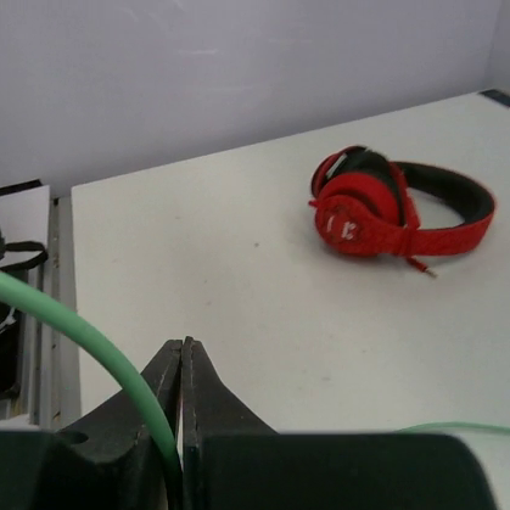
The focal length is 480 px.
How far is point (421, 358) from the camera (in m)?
0.39
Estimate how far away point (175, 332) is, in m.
0.46
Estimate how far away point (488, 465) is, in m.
0.32
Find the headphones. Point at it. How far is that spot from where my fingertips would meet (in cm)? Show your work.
Where the fingertips would meet: at (182, 352), depth ~ 14.9 cm
Headphones: at (365, 209), depth ~ 44.4 cm
Ahead = object depth - fingertip depth = 44.4 - 14.9 = 29.5 cm
Right of the fingertips ~ 15.9 cm
Down from the fingertips ~ -10.0 cm
Straight-line distance = sqrt(ahead**2 + right**2 + down**2) = sqrt(29.5**2 + 15.9**2 + (-10.0)**2) = 35.0 cm
